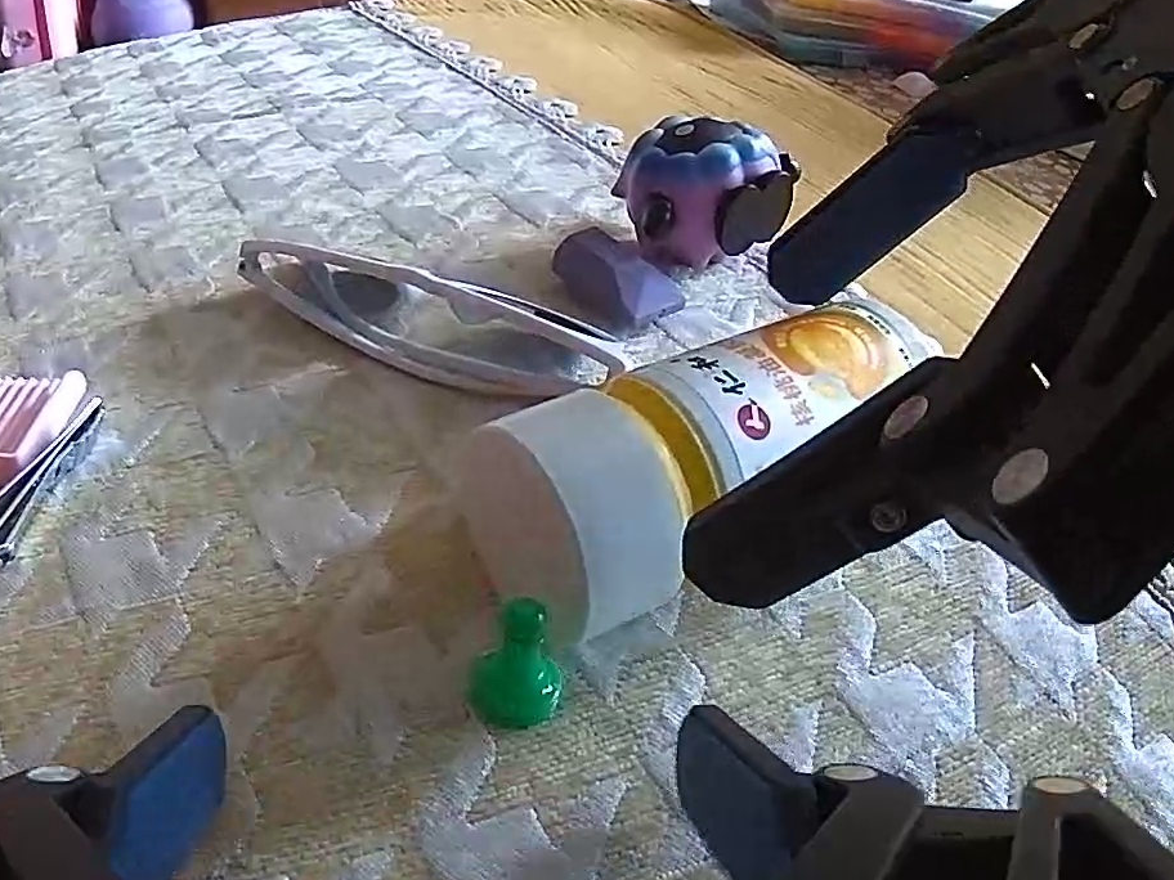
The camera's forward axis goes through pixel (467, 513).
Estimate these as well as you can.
(1) Camera-frame coordinates of the small green pawn (x right, y up, z backward), in inches?
Solution: (0.4, -1.4, -6.6)
